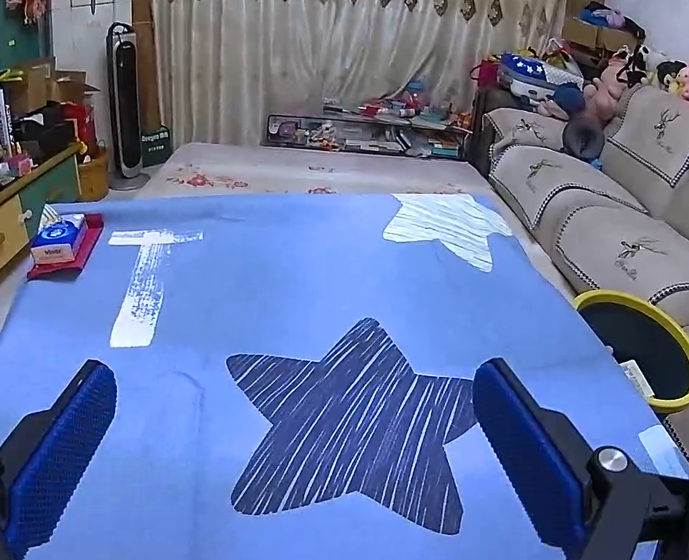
> The spot at (391, 71) — depth? Reply in plain English.
The depth is 2.70 m.
> What's the range from the camera to the spot at (397, 449)? Reply in plain English.
It's roughly 0.29 m from the lens.
> Ranking the spot at (134, 84) and the spot at (359, 401) by distance from the camera, which comes out farther? Reply in plain English.
That would be the spot at (134, 84).
